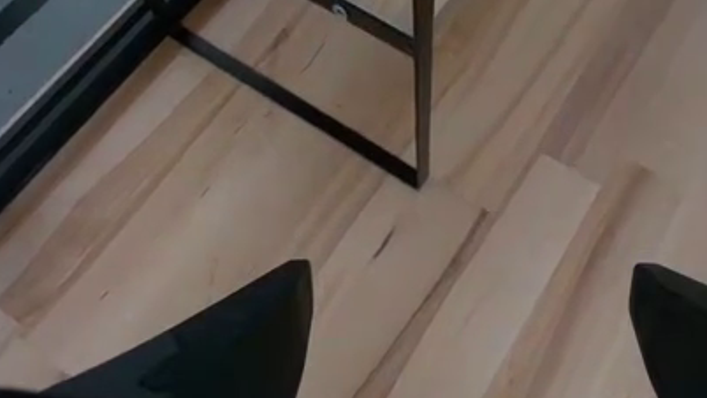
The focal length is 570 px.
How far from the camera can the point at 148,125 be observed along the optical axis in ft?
1.24

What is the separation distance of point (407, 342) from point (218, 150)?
164mm

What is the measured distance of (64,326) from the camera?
1.112 ft

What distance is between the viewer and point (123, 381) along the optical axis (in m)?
0.07

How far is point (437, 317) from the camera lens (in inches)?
12.38

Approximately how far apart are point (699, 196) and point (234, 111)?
29.2 cm

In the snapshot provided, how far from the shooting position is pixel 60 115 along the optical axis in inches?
14.51

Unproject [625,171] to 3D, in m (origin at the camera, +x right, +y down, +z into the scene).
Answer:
(0.166, -0.017, 0.329)

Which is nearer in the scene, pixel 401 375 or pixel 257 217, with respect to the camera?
pixel 401 375

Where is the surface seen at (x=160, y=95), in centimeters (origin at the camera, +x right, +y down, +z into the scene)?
(-12.1, -6.6, 38.3)

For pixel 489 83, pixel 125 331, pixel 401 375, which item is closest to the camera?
pixel 401 375

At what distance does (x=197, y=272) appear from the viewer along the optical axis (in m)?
0.34

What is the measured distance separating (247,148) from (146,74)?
0.09m

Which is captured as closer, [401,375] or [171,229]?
[401,375]

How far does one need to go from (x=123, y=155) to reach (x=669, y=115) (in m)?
0.34

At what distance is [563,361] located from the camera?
0.976ft

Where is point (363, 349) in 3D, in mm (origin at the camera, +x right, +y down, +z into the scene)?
(6, 82, 314)

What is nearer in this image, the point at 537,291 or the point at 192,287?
the point at 537,291

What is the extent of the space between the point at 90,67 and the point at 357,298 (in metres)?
0.22

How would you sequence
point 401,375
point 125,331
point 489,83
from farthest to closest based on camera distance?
point 489,83
point 125,331
point 401,375

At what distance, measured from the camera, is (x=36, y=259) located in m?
0.35

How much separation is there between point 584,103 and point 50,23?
146.7 centimetres

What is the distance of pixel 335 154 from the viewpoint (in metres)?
0.35
